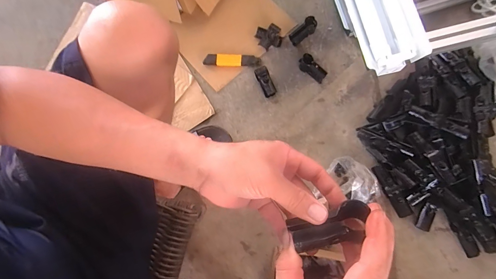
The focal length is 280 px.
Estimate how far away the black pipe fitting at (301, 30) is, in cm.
77.1
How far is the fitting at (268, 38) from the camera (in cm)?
77.2
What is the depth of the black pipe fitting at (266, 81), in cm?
74.5
